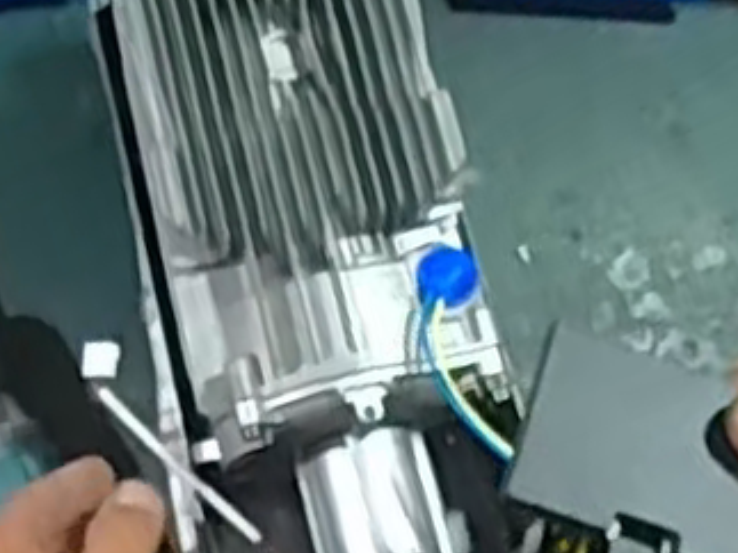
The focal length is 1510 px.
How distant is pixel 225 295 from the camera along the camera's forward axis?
1.908ft

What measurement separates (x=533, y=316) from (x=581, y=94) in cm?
12.0

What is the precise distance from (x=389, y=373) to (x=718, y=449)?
0.14m

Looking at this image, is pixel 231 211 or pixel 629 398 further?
pixel 231 211

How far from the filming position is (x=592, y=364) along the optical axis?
45.6cm

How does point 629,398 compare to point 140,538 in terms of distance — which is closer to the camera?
point 629,398

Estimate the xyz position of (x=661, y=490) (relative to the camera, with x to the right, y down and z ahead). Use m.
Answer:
(0.082, 0.061, 0.440)

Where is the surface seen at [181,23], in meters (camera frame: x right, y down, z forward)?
(-0.074, -0.100, 0.591)

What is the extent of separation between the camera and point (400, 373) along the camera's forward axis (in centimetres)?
55.5

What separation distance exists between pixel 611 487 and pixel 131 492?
0.675 ft

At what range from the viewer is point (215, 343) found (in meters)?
0.58

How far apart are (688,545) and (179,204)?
240 mm

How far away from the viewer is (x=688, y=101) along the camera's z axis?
31.29 inches

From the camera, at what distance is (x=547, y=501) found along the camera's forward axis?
438 mm

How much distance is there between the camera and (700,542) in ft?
1.43

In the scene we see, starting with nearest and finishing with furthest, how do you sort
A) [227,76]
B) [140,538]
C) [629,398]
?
[629,398] < [140,538] < [227,76]

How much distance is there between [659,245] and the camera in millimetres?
776

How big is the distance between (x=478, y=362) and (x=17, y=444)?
0.23 metres

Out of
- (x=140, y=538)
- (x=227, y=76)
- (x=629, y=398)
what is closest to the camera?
(x=629, y=398)

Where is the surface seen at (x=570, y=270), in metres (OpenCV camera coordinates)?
(0.099, -0.003, 0.762)

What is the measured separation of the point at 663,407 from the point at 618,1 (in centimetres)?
39.4

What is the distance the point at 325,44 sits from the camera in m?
0.60
